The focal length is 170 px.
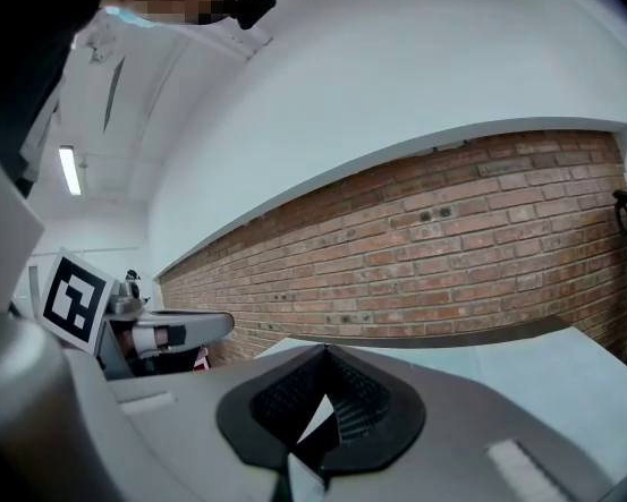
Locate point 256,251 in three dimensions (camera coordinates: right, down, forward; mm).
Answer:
(-338, -2, 998)

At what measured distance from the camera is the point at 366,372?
0.067 meters

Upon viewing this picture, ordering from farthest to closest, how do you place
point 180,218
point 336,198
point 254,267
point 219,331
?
point 180,218 → point 254,267 → point 336,198 → point 219,331

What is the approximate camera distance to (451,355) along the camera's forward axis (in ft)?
1.185

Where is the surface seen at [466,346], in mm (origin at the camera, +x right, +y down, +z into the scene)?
(477, 294, 368)

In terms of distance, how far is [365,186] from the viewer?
0.636m

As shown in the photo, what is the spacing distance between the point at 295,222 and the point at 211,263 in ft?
3.188

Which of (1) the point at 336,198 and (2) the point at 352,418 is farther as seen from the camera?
(1) the point at 336,198

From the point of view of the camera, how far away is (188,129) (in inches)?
57.99

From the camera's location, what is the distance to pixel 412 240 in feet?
1.801

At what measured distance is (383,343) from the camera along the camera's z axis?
55.9 cm

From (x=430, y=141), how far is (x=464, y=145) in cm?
16.8

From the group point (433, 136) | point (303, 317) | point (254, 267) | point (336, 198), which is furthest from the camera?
point (254, 267)

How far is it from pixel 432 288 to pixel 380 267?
0.205m

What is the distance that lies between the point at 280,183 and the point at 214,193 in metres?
0.611

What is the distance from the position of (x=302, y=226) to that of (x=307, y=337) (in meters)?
0.549

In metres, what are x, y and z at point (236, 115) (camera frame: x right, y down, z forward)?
(-0.507, -0.881, 0.914)

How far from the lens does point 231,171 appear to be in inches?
35.72

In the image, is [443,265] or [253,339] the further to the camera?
[253,339]

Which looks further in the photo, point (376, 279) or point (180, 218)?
point (180, 218)

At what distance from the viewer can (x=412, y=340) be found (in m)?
0.519

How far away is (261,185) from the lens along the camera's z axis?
76.3 cm

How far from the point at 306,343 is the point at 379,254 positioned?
1.674 feet
